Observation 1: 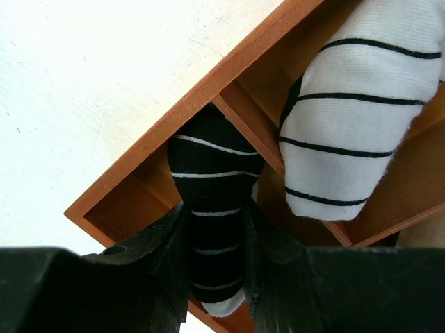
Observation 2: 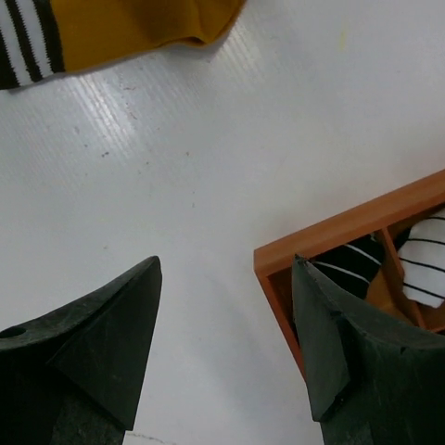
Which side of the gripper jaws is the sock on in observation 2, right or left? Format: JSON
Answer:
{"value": "left"}
